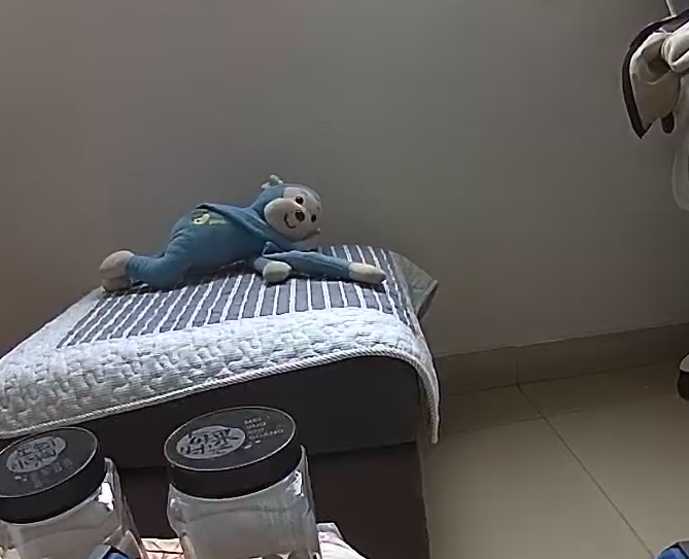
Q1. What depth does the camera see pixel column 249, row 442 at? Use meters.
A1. About 0.407 meters.

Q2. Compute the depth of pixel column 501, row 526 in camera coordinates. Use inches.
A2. About 35.6 inches.

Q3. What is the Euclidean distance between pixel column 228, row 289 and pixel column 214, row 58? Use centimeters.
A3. About 53.5 centimeters.

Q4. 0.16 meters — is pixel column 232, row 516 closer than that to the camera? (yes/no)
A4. No.

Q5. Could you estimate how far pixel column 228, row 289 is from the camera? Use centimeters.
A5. About 91.6 centimeters.

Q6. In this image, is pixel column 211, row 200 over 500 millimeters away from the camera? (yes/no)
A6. Yes.

